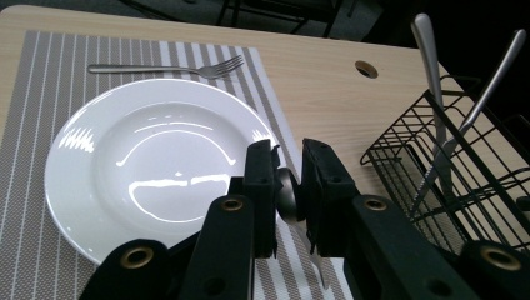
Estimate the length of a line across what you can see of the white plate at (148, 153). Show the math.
Physical size ≈ 20.1 cm
Edge pixels: (73, 244), (210, 86)
Size in pixels = √((210 − 73)² + (244 − 86)²) = 209 px
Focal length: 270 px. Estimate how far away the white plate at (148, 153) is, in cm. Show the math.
Depth = focal length × physical size ÷ size in pixels = 270 × 20.1 ÷ 209 = 26.0 cm
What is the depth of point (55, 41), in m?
0.333
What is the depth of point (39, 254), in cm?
21.2
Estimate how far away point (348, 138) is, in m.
0.393
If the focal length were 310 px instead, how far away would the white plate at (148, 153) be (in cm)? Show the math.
Depth = focal length × physical size ÷ size in pixels = 310 × 20.1 ÷ 209 = 29.8 cm
